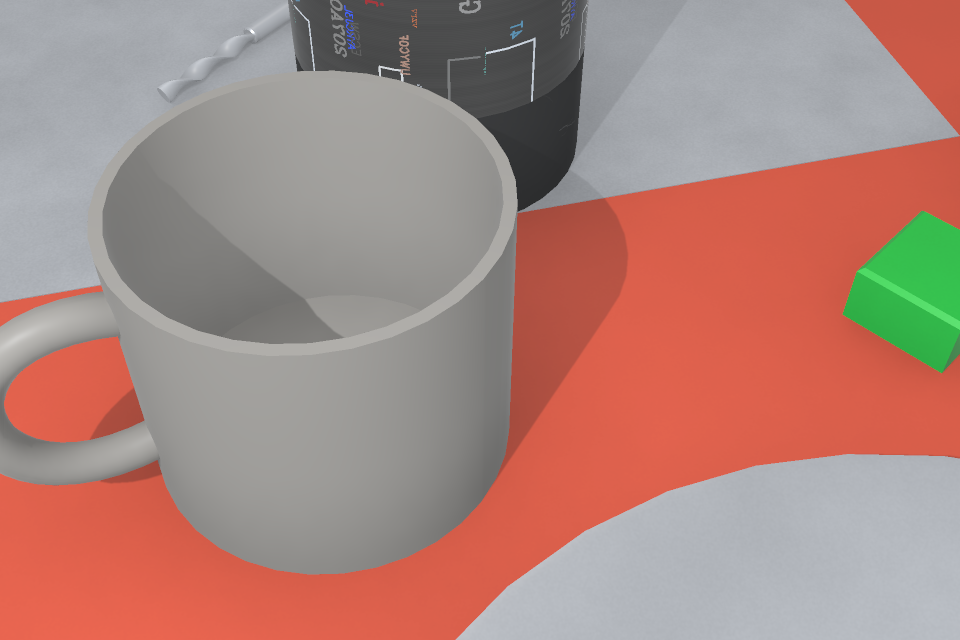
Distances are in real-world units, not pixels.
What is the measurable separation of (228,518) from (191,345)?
6.0 cm

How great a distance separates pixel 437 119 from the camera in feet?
0.917

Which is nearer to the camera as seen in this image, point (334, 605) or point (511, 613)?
point (511, 613)

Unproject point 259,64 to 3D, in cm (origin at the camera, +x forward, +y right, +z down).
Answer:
(41.8, -7.7, -8.9)

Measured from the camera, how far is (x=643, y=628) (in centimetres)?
25.7

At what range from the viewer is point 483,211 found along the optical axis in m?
0.282

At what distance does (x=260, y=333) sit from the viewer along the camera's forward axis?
0.327m

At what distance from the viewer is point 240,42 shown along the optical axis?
420 mm

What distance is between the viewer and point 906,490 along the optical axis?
276mm

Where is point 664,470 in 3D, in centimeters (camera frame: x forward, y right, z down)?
(30.2, 4.6, 3.8)

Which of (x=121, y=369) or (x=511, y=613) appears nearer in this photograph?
(x=511, y=613)

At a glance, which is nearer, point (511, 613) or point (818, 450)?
point (511, 613)

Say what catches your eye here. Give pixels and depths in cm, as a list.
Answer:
- mug (293, 261): 32.5 cm

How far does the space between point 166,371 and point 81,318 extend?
2.2 cm

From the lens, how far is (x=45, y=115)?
0.398 meters

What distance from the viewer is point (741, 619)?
0.261 metres

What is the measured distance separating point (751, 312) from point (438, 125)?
113 mm

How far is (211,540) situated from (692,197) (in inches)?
7.10
